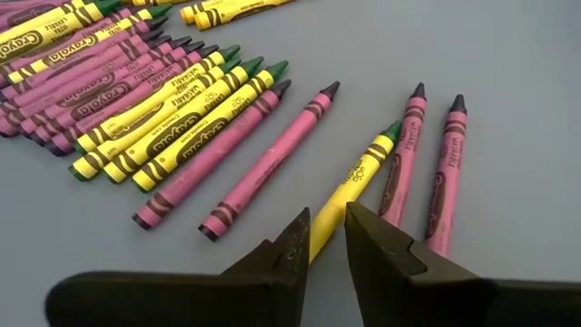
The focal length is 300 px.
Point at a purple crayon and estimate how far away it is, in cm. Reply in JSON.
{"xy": [172, 194], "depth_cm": 11.7}
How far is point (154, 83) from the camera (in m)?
0.139
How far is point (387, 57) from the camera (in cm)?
15.3
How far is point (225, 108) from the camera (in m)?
0.133
